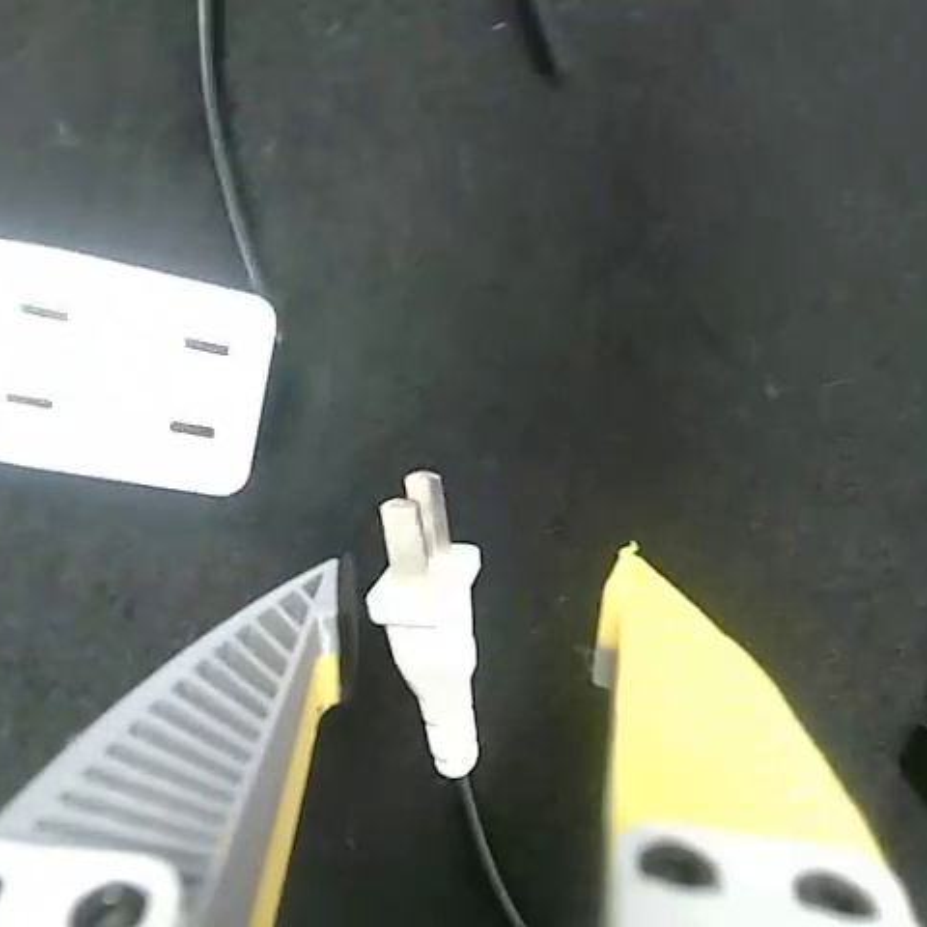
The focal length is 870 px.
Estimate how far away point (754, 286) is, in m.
0.181
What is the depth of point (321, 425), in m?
0.152
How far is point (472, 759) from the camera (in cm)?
15.8
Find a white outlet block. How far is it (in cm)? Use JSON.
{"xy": [68, 387], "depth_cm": 12.1}
